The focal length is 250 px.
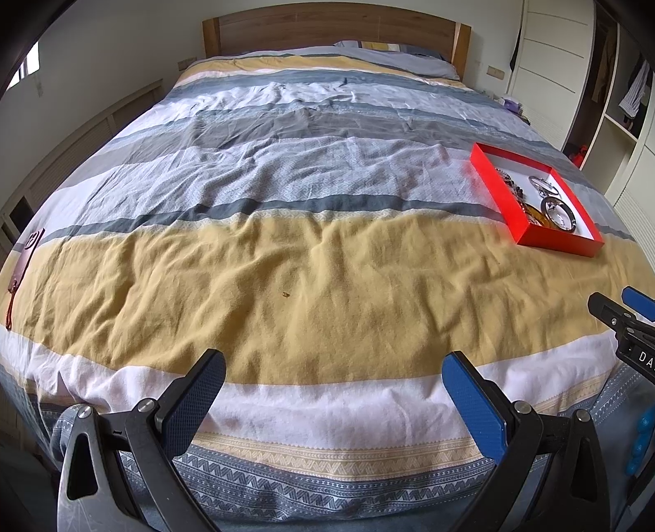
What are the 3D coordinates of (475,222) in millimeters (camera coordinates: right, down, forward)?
(178, -55, 268)

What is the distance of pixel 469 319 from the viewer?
0.185m

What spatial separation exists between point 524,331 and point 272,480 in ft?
0.777

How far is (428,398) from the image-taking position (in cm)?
15.0

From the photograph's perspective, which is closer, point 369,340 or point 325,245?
point 369,340

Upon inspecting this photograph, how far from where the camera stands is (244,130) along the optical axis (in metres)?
0.432

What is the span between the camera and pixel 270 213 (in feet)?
0.865

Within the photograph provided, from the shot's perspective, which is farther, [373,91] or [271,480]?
[373,91]

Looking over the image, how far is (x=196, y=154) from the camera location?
36.4cm

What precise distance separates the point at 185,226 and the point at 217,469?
0.790 feet

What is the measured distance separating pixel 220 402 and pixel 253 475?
2.18 inches

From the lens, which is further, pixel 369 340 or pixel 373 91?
pixel 373 91

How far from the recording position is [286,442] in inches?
4.84

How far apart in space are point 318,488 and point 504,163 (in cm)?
52.7

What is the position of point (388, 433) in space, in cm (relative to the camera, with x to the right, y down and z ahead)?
(3.6, 9.9, 12.4)

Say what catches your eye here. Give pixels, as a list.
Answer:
- cord (10, 310)

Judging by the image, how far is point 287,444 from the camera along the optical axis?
122 millimetres

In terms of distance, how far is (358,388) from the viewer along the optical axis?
6.07 inches
